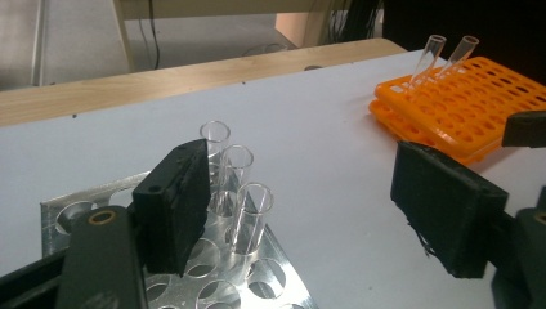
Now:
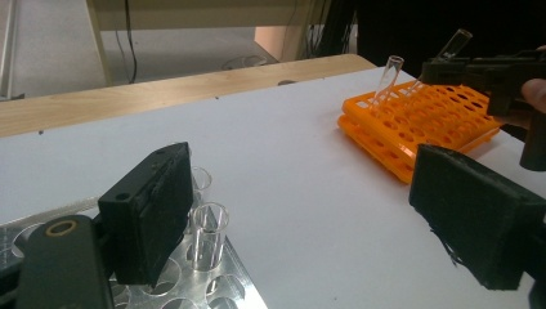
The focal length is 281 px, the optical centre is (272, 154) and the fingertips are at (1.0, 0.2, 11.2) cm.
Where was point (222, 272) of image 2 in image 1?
[261, 256]
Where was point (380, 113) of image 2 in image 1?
[416, 98]
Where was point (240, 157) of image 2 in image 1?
[269, 142]
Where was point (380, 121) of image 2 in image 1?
[416, 106]
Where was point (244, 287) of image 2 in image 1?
[284, 272]
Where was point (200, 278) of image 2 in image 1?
[238, 261]
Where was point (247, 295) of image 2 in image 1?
[288, 279]
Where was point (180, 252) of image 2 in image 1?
[218, 234]
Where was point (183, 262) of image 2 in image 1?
[221, 244]
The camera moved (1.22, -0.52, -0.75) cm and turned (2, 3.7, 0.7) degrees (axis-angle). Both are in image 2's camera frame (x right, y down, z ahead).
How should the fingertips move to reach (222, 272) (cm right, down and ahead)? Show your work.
Match in image 1: (261, 256)
Lens distortion: small
With the camera's turn undone = (261, 256) rotated by (-2, -3.7, -0.7) degrees = (244, 268)
Parallax in x = 244 - 222 = 22 px
Pixels from centre = 244 - 272 = -28 px
Depth = (focal length * move right - pixels from centre * move ahead) / parallax = (281 * 1.22 - (-28) * (-0.75)) / 22 = (342.82 - 21) / 22 = 321.82 / 22 = 14.6 cm
Right of the camera = (x - centre x) * depth / focal length = (222 - 272) * 14.6 / 281 = -2.6 cm
Down from the camera = (y - centre y) * depth / focal length = (272 - 154) * 14.6 / 281 = 6.1 cm
Offset = (right, down, depth) - fingertips = (-2.6, 6.1, 14.6) - (1.0, 0.2, 11.2) = (-3.6, 5.9, 3.4) cm
Is that point where the fingertips would close? no
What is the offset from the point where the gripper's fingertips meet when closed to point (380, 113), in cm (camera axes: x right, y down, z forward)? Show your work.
Match in image 1: (416, 98)
Lens distortion: small, but the point shifts too little to triangulate reliably
Depth ≈ 33.3 cm
Right of the camera = (x - centre x) * depth / focal length = (380 - 272) * 33.3 / 281 = 12.8 cm
Down from the camera = (y - centre y) * depth / focal length = (113 - 154) * 33.3 / 281 = -4.9 cm
Offset = (right, down, depth) - fingertips = (12.8, -4.9, 33.3) - (1.0, 0.2, 11.2) = (11.8, -5.1, 22.1) cm
Is that point where the fingertips would close? no
